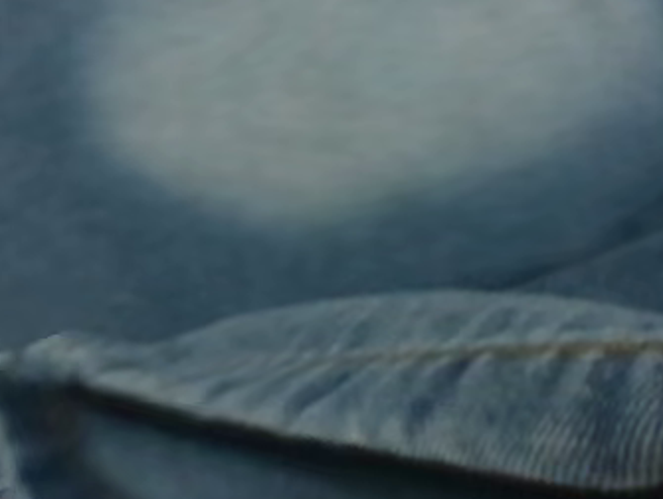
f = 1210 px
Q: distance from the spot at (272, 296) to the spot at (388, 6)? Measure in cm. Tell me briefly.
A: The distance is about 9.4 cm.
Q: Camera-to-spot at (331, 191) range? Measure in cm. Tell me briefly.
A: That's 34.5 cm.
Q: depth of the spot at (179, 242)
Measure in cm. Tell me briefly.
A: The camera is 34.3 cm from the spot at (179, 242).
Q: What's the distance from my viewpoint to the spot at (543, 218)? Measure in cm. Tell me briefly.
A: 34.0 cm or so.
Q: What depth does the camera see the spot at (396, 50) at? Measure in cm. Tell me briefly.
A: Looks like 35.6 cm.
